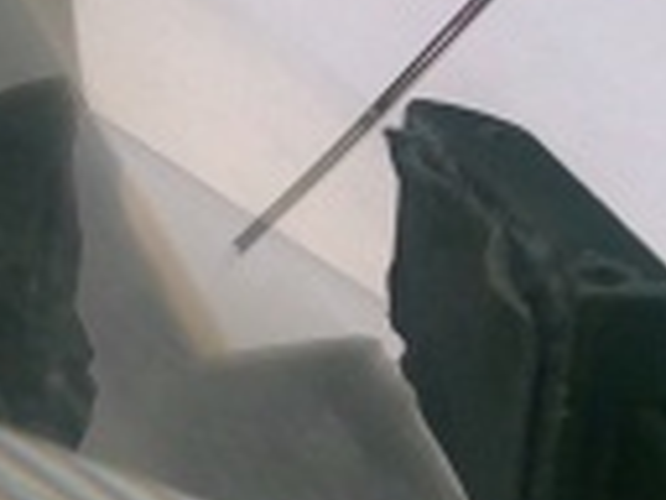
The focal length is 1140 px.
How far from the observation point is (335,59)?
424mm

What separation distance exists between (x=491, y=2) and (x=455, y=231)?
1.335ft

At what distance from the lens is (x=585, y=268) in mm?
78

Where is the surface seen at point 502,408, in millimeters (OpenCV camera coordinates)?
(11, 11, 84)

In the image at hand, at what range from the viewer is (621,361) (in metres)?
0.08

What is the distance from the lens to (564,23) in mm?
477

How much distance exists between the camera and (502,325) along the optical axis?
83 mm

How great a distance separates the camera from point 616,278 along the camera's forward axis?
3.06 inches

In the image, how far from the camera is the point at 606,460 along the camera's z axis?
0.08m

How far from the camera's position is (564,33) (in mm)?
469

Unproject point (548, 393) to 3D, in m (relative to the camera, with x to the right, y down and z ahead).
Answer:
(0.014, 0.009, 0.079)

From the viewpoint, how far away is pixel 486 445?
0.09m

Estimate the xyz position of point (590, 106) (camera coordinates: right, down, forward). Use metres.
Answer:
(0.091, -0.053, 0.430)
